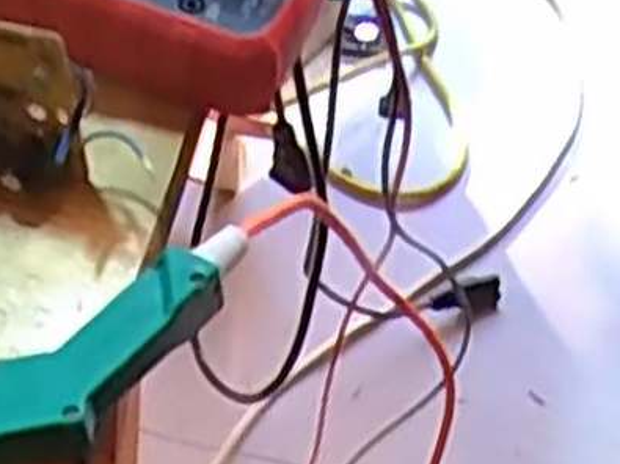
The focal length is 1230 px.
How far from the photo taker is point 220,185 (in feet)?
3.537

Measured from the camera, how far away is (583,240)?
106.2 cm

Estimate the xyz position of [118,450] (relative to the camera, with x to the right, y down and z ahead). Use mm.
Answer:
(-111, 127, 735)

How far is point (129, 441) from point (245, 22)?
1.290ft

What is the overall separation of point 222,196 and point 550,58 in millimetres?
355

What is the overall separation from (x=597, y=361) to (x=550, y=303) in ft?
0.209

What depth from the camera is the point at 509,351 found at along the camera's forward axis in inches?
38.95

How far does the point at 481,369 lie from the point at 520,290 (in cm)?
8.8

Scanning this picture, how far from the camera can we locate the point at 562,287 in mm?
1035

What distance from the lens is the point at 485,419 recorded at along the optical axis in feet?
3.113

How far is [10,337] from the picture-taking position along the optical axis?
377mm

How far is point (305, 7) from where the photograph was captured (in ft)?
1.369

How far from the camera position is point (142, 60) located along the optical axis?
1.376 ft

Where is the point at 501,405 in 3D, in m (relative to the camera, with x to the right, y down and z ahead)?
(0.149, 0.134, 0.959)

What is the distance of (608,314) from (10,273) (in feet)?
2.367

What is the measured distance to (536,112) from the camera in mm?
1213

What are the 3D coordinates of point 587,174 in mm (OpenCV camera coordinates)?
(250, -51, 1095)
